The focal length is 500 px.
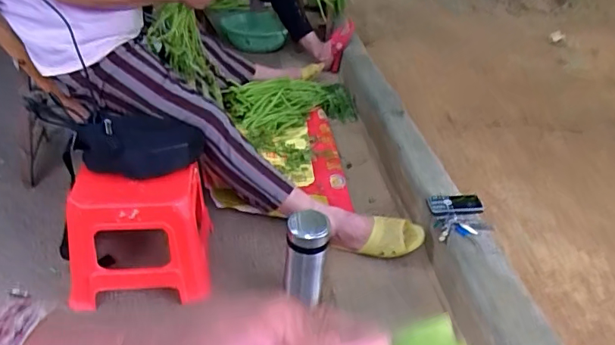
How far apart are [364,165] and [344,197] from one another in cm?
18.7

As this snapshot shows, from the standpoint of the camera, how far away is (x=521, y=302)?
87.9cm

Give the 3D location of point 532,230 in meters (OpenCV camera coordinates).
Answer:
(0.525, 0.135, 1.163)

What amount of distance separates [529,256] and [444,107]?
23.89 inches

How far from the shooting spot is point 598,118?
1625 mm

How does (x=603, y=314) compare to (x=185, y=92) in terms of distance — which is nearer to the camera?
(x=603, y=314)

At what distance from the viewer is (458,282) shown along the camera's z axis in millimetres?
1017

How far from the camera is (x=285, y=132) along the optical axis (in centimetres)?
163.3

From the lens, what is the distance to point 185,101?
45.69 inches

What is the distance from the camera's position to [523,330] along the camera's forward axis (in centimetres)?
83.8

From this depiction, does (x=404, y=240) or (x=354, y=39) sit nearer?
(x=404, y=240)

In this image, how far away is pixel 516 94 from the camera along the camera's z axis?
166.7cm

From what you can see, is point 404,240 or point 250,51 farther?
point 250,51

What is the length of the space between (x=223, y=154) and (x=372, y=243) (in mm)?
410

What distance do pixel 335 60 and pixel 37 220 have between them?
1.143m

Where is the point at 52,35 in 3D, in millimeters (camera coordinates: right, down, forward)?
(-592, -317, 1155)

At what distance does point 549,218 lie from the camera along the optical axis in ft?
3.958

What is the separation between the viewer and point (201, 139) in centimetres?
116.2

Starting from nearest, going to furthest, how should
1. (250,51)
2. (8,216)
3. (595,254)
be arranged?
(595,254), (8,216), (250,51)

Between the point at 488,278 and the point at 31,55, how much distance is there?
1.146m

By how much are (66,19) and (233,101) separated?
23.84 inches

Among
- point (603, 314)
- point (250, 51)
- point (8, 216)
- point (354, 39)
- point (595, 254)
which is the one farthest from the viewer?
point (250, 51)

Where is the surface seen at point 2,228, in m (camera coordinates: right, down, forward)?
(-0.769, 0.142, 1.256)
